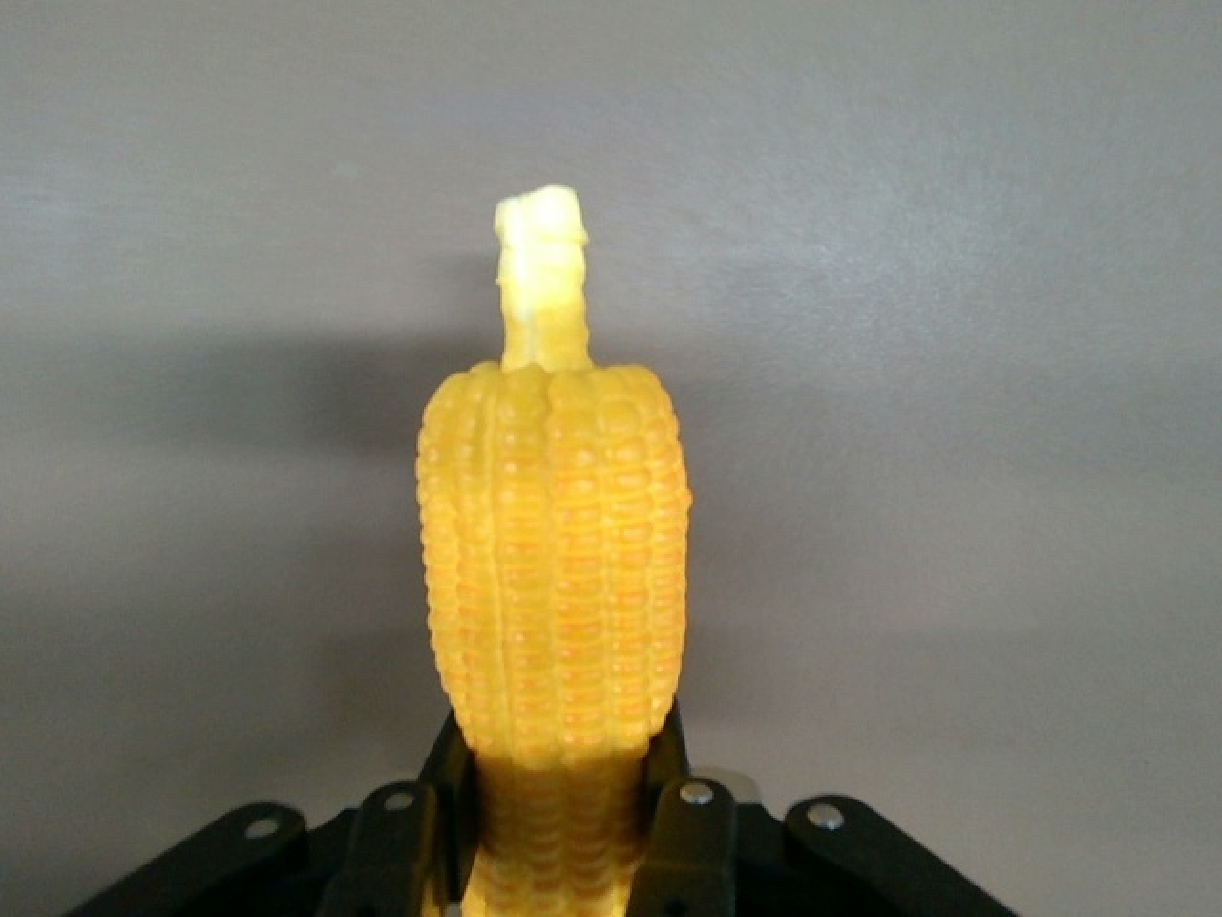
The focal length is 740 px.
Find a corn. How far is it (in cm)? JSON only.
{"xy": [548, 467], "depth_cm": 11.9}
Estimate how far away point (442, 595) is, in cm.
12.8
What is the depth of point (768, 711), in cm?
20.5
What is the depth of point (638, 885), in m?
0.088
